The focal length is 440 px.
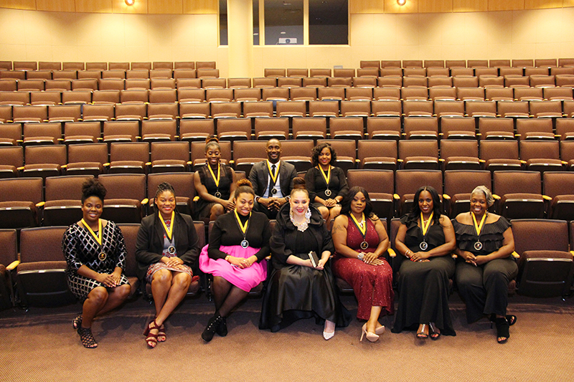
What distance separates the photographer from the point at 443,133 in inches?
185

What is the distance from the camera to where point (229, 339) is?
2453 millimetres

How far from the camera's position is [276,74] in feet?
26.6

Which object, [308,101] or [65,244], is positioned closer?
[65,244]

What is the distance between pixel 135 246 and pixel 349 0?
8.54m

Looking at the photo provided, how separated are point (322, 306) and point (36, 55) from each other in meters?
9.42

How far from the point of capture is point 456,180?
11.5 ft

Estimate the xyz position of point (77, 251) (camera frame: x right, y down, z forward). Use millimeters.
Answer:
(-1184, 340, 2484)

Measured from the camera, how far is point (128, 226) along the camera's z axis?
9.21 ft

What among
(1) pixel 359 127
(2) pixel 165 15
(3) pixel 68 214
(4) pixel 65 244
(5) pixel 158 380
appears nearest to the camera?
(5) pixel 158 380

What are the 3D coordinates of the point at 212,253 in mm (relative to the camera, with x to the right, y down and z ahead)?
(-449, 374, 2635)

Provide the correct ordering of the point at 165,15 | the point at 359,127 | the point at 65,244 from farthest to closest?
the point at 165,15, the point at 359,127, the point at 65,244

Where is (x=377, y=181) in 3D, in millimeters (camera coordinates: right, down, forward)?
(721, -75, 3523)

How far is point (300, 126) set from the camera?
4785 mm

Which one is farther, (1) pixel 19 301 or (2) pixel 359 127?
(2) pixel 359 127

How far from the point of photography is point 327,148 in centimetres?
342

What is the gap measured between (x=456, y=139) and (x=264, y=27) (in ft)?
20.7

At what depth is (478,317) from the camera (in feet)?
8.24

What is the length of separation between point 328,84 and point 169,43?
439 cm

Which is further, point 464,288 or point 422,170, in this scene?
point 422,170

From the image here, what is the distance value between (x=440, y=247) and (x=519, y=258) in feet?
1.58

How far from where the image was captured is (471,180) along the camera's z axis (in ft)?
11.5

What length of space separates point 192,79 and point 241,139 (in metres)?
2.87
